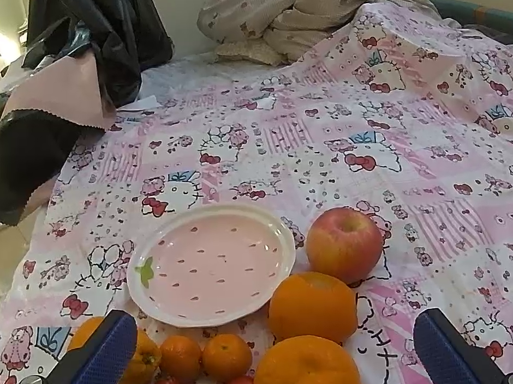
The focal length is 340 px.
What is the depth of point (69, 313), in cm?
33.7
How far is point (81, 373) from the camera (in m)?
0.073
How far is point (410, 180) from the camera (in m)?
0.467
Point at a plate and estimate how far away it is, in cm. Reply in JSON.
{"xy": [181, 312], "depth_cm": 34.0}
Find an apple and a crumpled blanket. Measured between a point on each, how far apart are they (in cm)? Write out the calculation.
Apple: pixel (344, 244), depth ≈ 33.0 cm
Crumpled blanket: pixel (289, 1), depth ≈ 97.5 cm
Offset in the image plane ≈ 75.8 cm
Depth offset = 97.5 − 33.0 = 64.5 cm
Total distance = √(offset in the image plane² + depth offset²) = √(75.8² + 64.5²) = 99.5 cm
